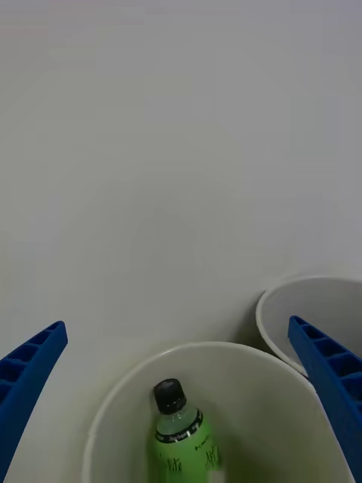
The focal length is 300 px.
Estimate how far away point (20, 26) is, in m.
0.20
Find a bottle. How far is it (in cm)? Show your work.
Position in the image: (182, 443)
Opposite edges: (154, 436), (209, 427)
Apparent size = √((209 - 154)² + (436 - 427)²) = 56 px
True size ≈ 5.8 cm
Depth = focal length · true size / apparent size = 300 · 5.8 / 56 = 31.1 cm
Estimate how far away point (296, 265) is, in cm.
43.6
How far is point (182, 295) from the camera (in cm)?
33.1
